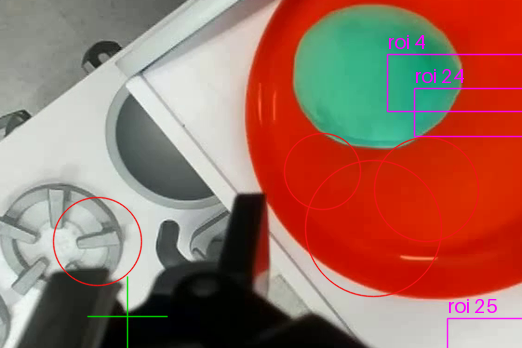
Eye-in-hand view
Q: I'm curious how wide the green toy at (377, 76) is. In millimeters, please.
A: 67 mm
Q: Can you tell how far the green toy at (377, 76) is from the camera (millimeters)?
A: 261 mm
